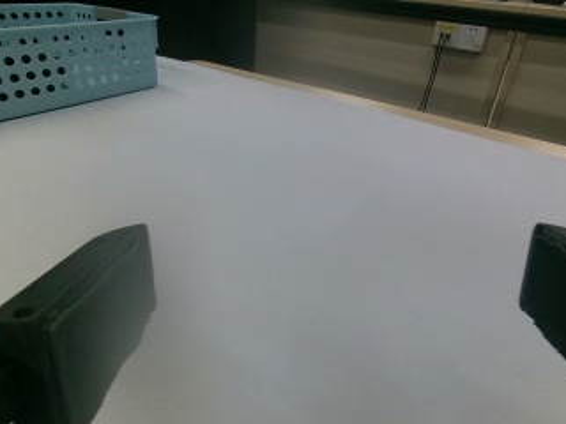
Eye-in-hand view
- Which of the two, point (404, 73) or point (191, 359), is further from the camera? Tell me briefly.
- Point (404, 73) is the farther one.
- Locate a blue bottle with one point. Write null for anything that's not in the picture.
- null
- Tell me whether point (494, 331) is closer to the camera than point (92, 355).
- No.
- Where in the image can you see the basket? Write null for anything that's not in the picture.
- (36, 60)
